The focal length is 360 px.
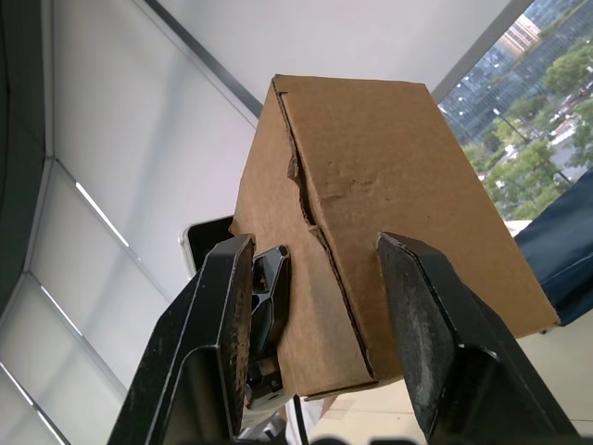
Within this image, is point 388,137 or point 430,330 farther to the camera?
point 388,137

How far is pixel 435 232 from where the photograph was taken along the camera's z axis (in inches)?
4.53

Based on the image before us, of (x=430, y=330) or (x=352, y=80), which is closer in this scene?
(x=430, y=330)

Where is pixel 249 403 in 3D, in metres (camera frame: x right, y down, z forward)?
(-0.020, 0.076, 0.153)

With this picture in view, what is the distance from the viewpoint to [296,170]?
0.383 ft

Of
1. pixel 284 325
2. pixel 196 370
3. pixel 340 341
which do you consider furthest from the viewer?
pixel 284 325

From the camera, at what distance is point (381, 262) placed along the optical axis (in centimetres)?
10.0

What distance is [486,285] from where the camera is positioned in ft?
0.365

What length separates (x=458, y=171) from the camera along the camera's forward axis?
127 millimetres

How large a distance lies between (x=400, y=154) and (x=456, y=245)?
34mm

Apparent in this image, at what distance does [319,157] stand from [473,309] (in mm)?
65

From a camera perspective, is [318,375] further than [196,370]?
Yes

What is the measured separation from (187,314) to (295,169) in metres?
0.064

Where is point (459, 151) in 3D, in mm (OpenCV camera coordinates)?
(58, -26, 132)

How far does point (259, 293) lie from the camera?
145 mm

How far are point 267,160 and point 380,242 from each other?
0.197 ft

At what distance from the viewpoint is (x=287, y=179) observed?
0.123m

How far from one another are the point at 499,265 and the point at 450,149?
0.044 m

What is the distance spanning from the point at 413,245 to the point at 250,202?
97 mm

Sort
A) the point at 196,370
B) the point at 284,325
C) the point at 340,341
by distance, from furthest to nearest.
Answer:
the point at 284,325
the point at 340,341
the point at 196,370

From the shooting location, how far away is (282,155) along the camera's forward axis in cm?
12.4

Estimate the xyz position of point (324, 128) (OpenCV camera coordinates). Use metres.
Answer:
(0.009, -0.030, 0.117)

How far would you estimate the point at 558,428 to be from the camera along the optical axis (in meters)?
0.053
